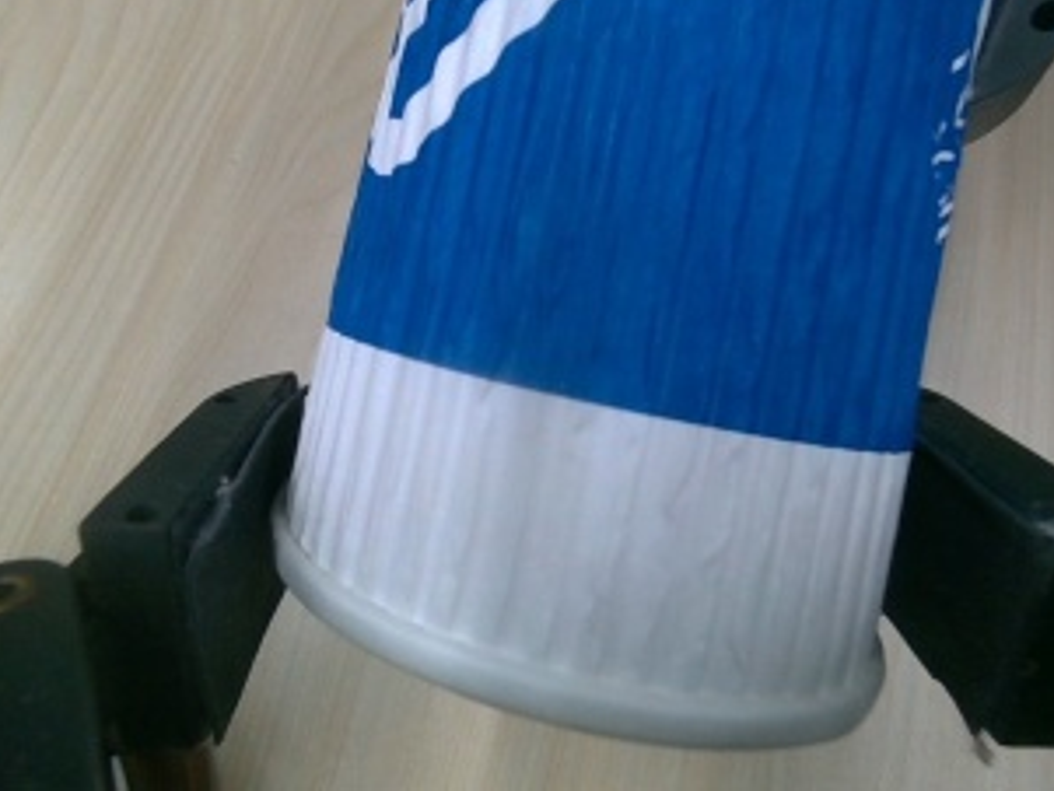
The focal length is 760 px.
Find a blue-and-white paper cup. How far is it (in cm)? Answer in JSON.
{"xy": [590, 512], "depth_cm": 7.4}
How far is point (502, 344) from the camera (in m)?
0.064
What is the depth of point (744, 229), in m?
0.061
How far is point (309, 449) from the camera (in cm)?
7.6
